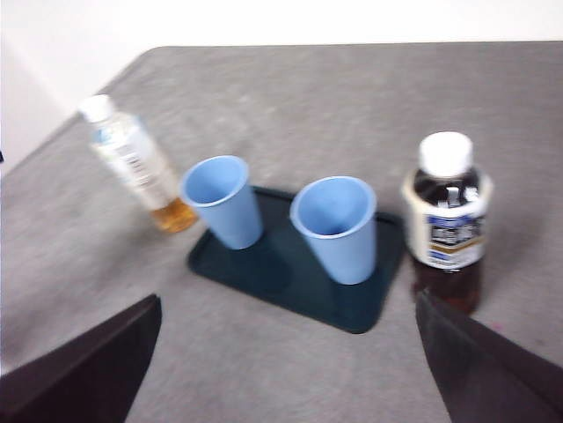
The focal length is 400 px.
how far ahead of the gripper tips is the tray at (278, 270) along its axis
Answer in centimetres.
32.6 centimetres from the fingertips.
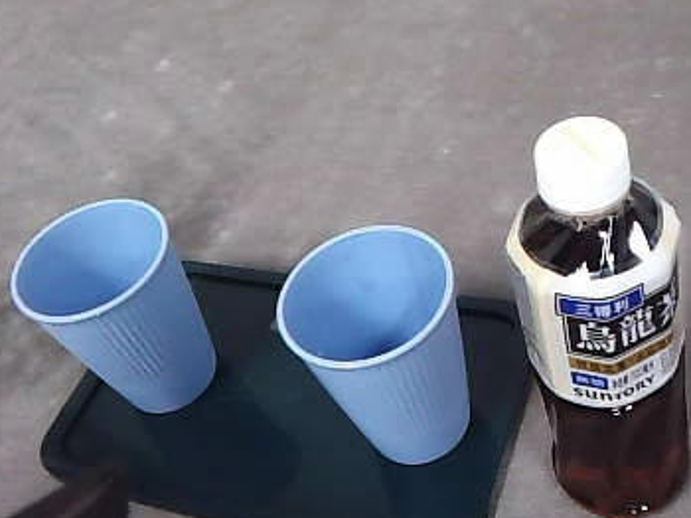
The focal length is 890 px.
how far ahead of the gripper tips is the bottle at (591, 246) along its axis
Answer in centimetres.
17.9 centimetres from the fingertips.
